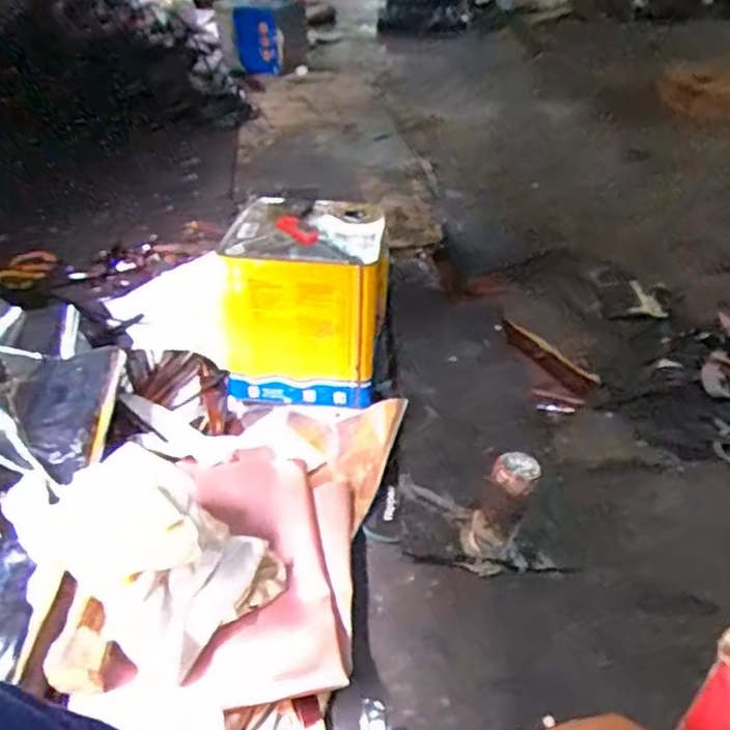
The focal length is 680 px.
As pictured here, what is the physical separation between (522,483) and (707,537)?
350 mm

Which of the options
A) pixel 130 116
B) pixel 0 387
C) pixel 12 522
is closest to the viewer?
pixel 12 522

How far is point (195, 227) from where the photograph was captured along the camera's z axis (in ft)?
5.007

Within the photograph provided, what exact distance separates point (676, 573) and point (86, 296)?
1206 millimetres

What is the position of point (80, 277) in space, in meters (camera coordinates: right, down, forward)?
(-0.621, -0.191, 1.485)

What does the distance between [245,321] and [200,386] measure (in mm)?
139

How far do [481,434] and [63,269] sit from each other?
104.3 centimetres

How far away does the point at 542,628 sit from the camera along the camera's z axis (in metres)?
0.849

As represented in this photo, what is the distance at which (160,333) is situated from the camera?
1207 mm

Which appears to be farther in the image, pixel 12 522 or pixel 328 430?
pixel 328 430

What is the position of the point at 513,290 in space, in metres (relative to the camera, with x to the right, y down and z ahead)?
(0.291, -0.145, 1.330)

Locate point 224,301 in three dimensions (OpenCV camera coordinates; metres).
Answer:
(-0.230, -0.104, 1.115)

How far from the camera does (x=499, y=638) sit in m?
0.846

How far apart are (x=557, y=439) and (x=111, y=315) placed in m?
0.841

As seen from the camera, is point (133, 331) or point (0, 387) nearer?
point (0, 387)

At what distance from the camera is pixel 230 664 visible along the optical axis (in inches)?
29.55

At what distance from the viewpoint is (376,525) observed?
927 mm

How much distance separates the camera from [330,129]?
226.9 centimetres

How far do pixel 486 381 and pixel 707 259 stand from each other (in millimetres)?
669

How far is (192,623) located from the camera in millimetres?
749

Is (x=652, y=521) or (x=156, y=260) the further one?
(x=156, y=260)

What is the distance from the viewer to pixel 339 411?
110.1cm

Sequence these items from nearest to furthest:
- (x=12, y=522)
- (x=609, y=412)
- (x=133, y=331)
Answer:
1. (x=12, y=522)
2. (x=609, y=412)
3. (x=133, y=331)
